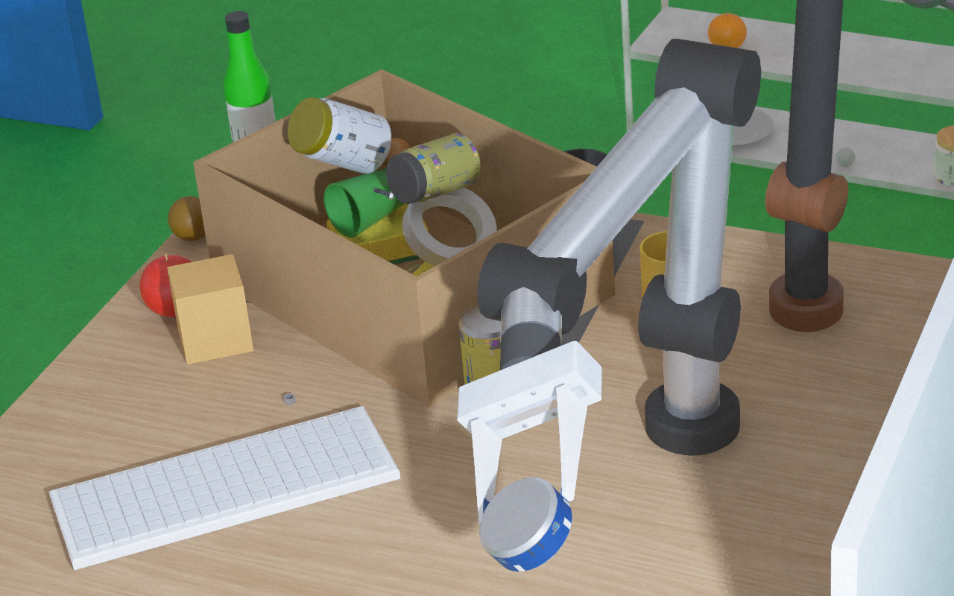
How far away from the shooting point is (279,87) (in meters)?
5.059

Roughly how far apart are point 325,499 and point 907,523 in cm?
74.2

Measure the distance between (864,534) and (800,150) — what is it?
33.95 inches

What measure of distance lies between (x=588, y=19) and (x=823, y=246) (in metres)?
2.715

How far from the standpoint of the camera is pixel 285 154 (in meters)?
2.797

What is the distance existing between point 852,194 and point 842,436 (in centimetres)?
211.2

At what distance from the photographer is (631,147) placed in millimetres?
2269

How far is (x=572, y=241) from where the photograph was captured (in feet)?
7.397

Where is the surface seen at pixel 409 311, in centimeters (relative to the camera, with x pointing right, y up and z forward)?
(-7.4, -1.5, 248.8)

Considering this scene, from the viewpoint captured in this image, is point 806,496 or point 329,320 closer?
point 806,496

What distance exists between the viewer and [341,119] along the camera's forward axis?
8.900 feet

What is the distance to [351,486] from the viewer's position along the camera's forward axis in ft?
7.945

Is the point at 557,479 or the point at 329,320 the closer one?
the point at 557,479

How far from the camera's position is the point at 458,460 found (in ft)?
8.073

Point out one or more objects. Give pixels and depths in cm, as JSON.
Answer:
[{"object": "jar", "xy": [433, 168], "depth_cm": 265.1}]

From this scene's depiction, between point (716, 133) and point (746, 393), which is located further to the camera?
point (746, 393)

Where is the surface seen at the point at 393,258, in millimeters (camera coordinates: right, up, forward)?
(-103, 48, 2788)

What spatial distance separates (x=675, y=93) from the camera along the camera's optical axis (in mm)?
2278
